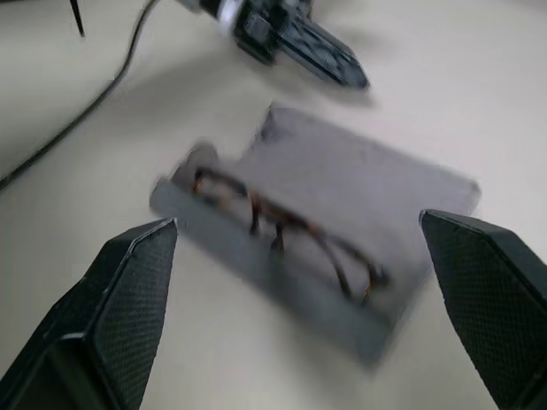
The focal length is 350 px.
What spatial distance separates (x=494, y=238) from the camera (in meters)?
0.073

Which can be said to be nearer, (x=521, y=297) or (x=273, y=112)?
(x=521, y=297)

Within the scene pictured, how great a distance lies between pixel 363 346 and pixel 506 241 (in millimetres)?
111

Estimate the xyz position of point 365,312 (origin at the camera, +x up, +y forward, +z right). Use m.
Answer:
(-0.054, 0.178, 0.047)

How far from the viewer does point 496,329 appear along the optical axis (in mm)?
69

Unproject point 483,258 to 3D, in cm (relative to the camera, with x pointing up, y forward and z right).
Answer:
(-1.1, 7.4, 4.4)

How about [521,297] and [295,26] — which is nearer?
[521,297]

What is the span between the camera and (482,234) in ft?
0.249

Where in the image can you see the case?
(340, 184)

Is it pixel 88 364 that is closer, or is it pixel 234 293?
pixel 88 364

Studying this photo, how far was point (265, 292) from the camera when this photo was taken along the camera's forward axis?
0.193 metres

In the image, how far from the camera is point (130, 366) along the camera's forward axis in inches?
2.60

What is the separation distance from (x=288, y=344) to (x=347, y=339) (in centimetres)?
2.9

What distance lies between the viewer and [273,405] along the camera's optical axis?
0.513 feet

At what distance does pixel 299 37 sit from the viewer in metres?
0.275

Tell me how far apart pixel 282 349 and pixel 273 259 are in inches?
2.01

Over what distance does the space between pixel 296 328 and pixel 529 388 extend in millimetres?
126

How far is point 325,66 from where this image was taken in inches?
11.03
